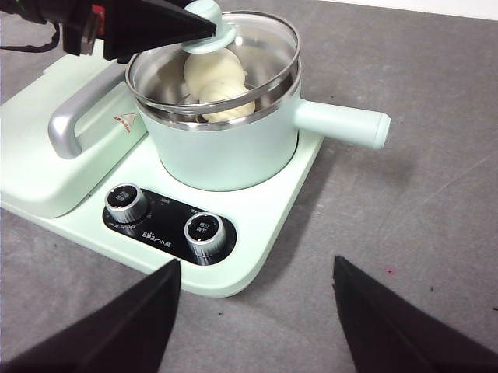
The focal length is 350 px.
- the lid at <208, 44> left-right relation to gripper: Left
- three-part fingertip move to the steamer at <226, 132>: Left: 2.3 centimetres; up: 1.0 centimetres; forward: 17.3 centimetres
- vertical error from the gripper axis to the lid at <208, 44>, wrist view: Up: 7.5 centimetres
